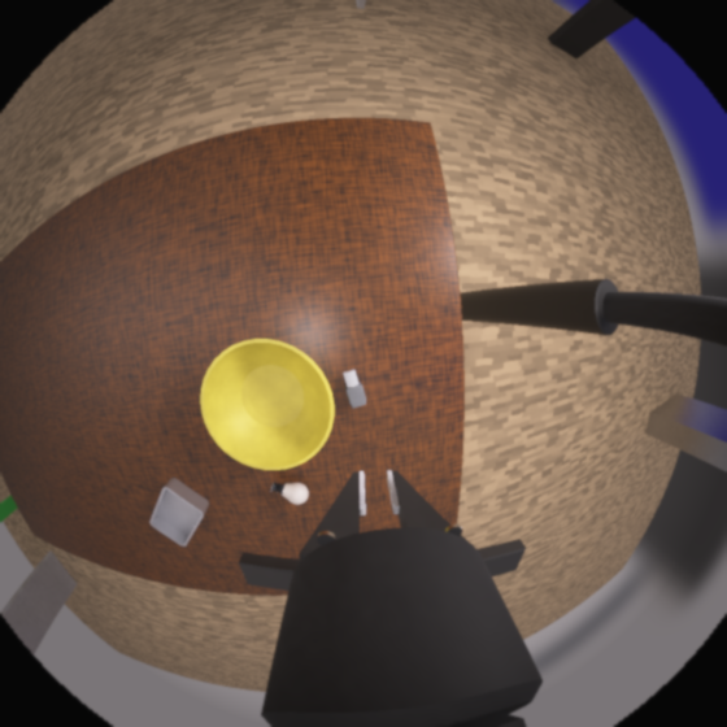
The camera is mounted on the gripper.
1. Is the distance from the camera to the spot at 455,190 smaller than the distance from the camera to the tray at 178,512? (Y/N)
N.
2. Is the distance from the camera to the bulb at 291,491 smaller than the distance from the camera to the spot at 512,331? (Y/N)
Y.
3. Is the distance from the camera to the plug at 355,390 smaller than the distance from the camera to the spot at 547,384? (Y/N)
Y.
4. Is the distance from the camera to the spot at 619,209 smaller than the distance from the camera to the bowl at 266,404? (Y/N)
N.
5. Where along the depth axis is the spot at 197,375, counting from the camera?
Measured from the camera, the spot at 197,375 is 10.0 in away.
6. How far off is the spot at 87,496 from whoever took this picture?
The depth of the spot at 87,496 is 9.9 in.
